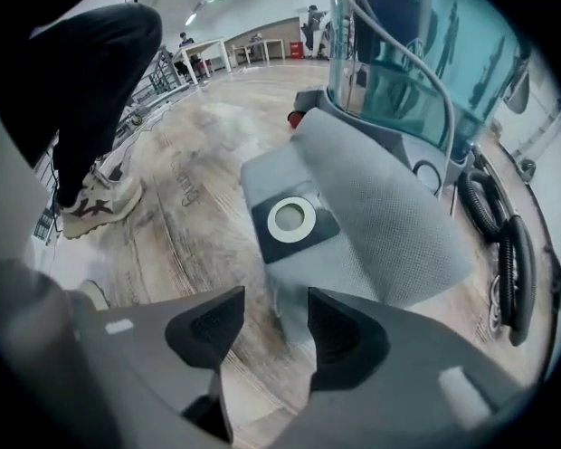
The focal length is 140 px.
Operator: Camera distance of the wooden planks at <186, 205>, in mm? Just the number.
Robot: 230
Operator: How far away does the surface at <219, 259> sit from the point where this was shot, in mm? Just the number.
Robot: 181
Operator: Distance of the wooden planks at <186, 205> relative to the surface at <260, 153>, in mm? Just the number.
Robot: 183
